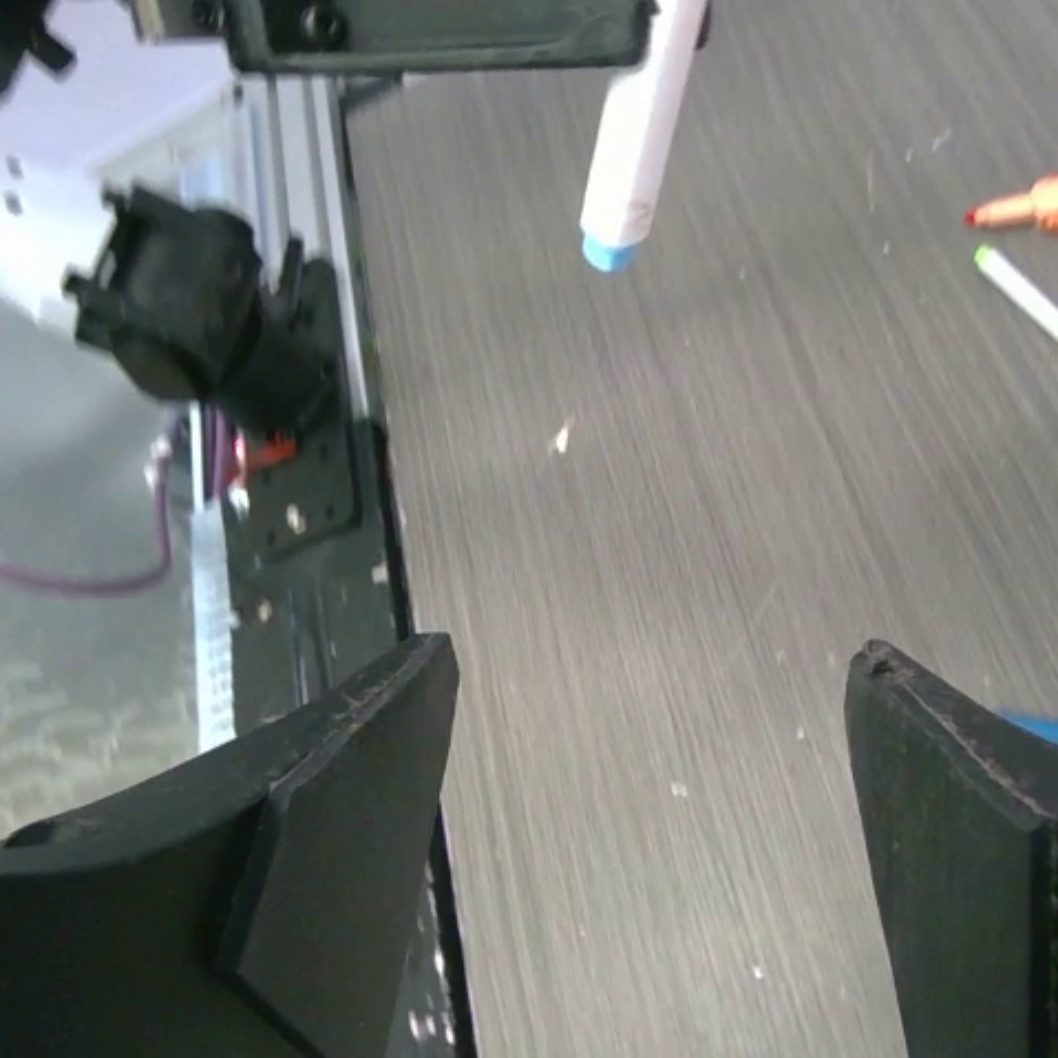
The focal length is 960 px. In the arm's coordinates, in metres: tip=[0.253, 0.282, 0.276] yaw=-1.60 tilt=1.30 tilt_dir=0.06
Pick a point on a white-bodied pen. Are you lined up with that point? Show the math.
White-bodied pen: at (988, 257)
Where the gripper would land if it went straight down: (857, 839)
Offset right in the picture ~ 0.083 m
Offset up in the picture ~ 0.255 m
Picture right, in the arm's axes = (cos(yaw), sin(yaw)) = (cos(-1.60), sin(-1.60)) = (-0.029, -1.000)
Picture up, in the arm's axes = (-sin(yaw), cos(yaw)) = (1.000, -0.029)
Move = offset right * picture right + offset up * picture up = 0.083 * (-0.029, -1.000) + 0.255 * (1.000, -0.029) = (0.253, -0.090) m
Goal = tip + move = (0.253, 0.282) + (0.253, -0.090) = (0.506, 0.192) m
Length of the move = sqrt(0.253**2 + (-0.090)**2) = 0.269 m
Lined up (within 0.02 m)? 0.269 >= 0.02, so no
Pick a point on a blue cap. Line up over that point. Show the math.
Blue cap: at (606, 257)
Where the gripper would land if it went straight down: (857, 839)
Offset right in the picture ~ -0.008 m
Offset up in the picture ~ 0.081 m
Picture right, in the arm's axes = (cos(yaw), sin(yaw)) = (cos(-1.60), sin(-1.60)) = (-0.029, -1.000)
Picture up, in the arm's axes = (-sin(yaw), cos(yaw)) = (1.000, -0.029)
Move = offset right * picture right + offset up * picture up = -0.008 * (-0.029, -1.000) + 0.081 * (1.000, -0.029) = (0.081, 0.006) m
Goal = tip + move = (0.253, 0.282) + (0.081, 0.006) = (0.334, 0.288) m
Length of the move = sqrt(0.081**2 + 0.006**2) = 0.081 m
Already lined up (within 0.02 m)? 0.081 >= 0.02, so no
